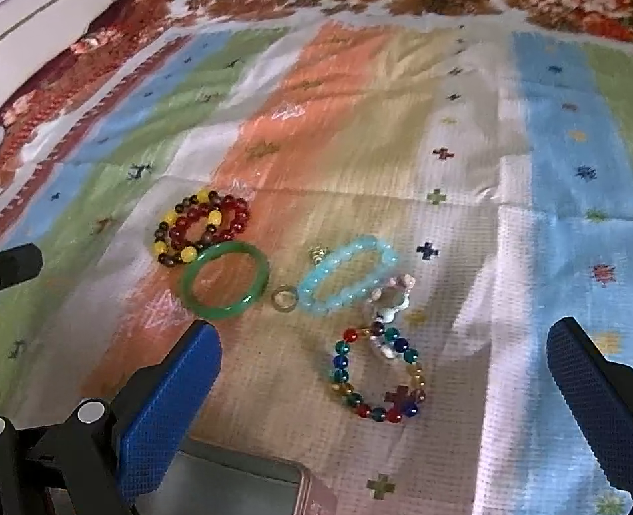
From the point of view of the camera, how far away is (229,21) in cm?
72.6

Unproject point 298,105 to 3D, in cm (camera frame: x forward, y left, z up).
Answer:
(46.7, 2.5, 17.9)

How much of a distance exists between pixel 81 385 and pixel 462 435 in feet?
0.919

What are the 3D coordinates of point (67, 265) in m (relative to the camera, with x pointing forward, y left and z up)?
(0.370, 0.261, -0.015)

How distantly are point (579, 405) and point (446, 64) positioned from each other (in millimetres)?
501

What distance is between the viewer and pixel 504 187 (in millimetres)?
321

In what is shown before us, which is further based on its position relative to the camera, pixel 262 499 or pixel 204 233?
pixel 204 233

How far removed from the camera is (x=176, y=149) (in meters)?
0.457

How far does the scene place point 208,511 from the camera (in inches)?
6.04

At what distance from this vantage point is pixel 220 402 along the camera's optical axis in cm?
26.2

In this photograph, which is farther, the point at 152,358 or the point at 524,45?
the point at 524,45

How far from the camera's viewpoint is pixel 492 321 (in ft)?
0.840

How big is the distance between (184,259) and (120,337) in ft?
0.287

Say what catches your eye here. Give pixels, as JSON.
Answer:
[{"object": "multicolour bead bracelet", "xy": [380, 375]}, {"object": "light blue bead bracelet", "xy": [349, 273]}, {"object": "small ring", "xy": [284, 299]}, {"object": "green bangle", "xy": [224, 289]}]

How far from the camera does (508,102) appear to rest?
0.397 meters

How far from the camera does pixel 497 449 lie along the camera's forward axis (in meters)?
0.204

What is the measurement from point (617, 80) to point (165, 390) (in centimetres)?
60.7

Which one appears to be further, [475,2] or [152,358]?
[475,2]
